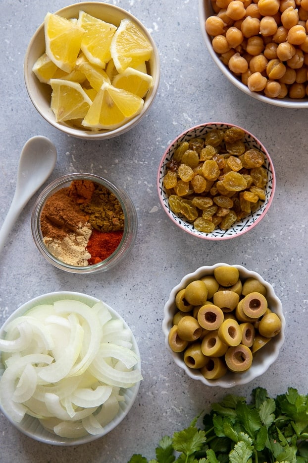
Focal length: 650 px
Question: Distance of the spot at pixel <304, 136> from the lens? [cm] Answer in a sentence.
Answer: Relative to the camera, the spot at pixel <304, 136> sits at a depth of 54.5 cm.

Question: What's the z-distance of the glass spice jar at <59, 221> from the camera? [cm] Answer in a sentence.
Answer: Relative to the camera, the glass spice jar at <59, 221> sits at a depth of 51.9 cm.

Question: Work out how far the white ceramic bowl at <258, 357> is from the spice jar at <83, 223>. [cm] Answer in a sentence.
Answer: The estimated distance from the spice jar at <83, 223> to the white ceramic bowl at <258, 357> is 17.2 cm.

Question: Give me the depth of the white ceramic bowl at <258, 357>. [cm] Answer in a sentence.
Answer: The photo places the white ceramic bowl at <258, 357> at a depth of 50.2 cm.

